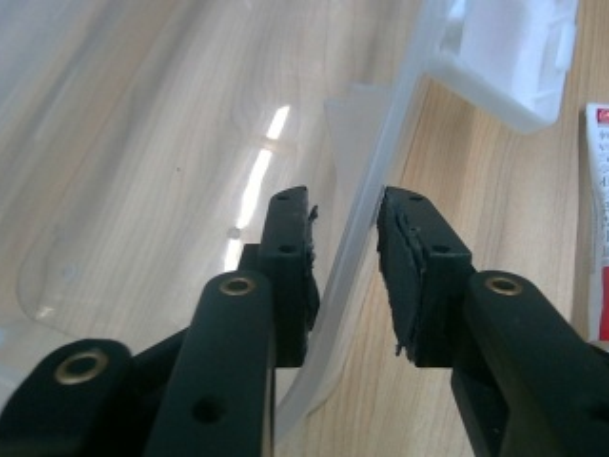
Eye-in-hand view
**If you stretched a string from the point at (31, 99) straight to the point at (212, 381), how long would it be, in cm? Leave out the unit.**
28.2

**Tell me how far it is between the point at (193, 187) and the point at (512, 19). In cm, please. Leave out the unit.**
16.1

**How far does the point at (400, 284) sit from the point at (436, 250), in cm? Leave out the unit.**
1.3

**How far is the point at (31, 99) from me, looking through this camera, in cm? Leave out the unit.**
26.4

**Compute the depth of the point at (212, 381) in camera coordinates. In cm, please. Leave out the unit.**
5.5

